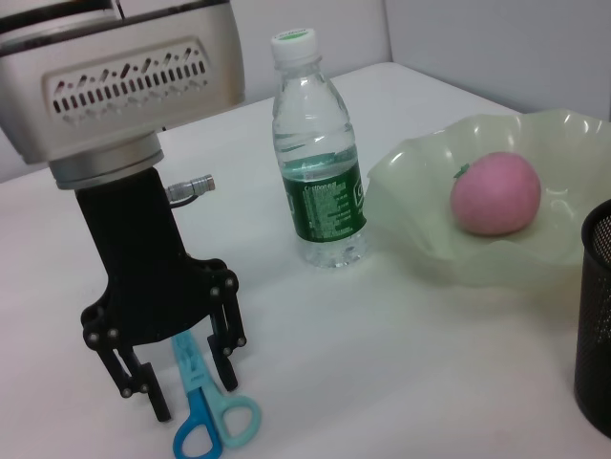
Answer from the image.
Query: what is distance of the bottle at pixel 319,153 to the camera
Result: I'd estimate 16.0 in.
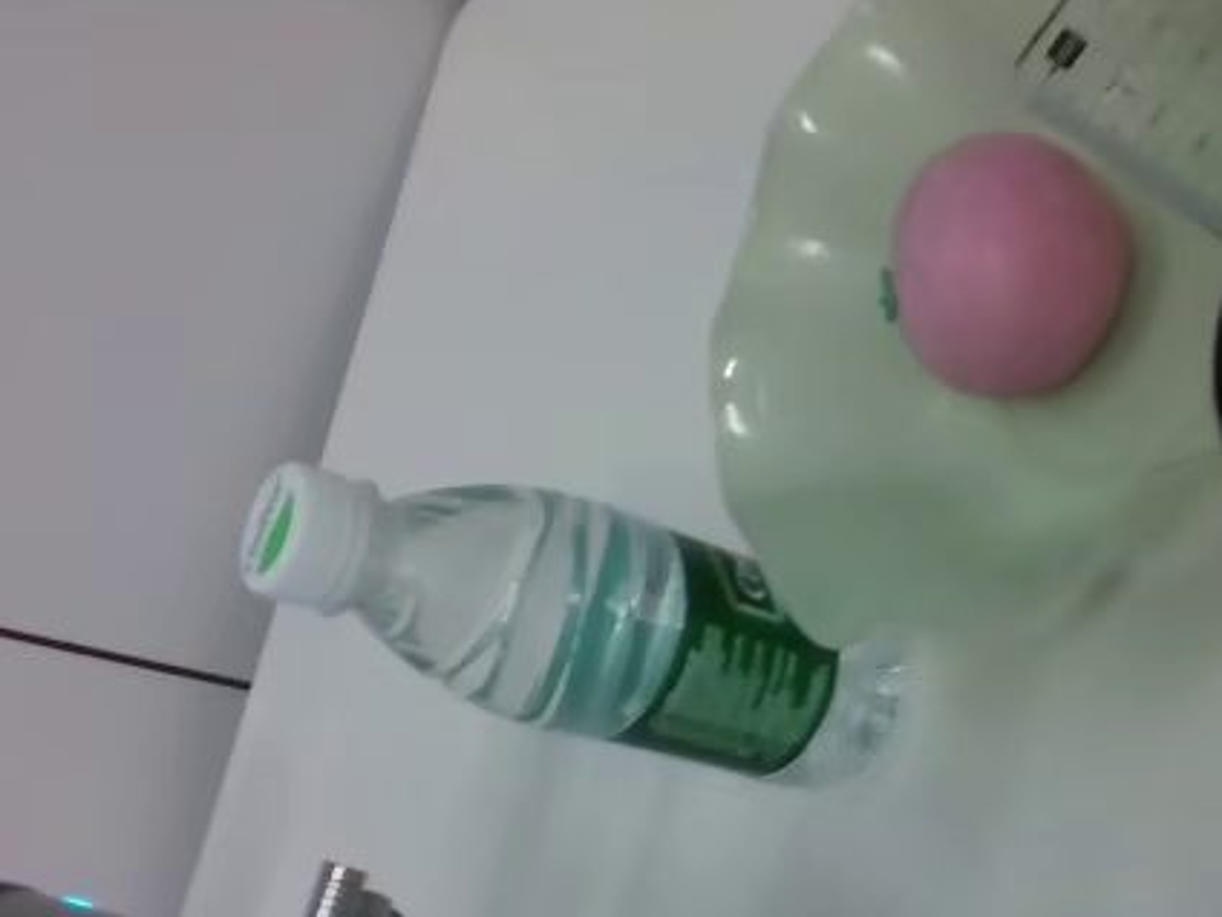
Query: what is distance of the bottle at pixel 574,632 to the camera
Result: I'd estimate 16.6 in.
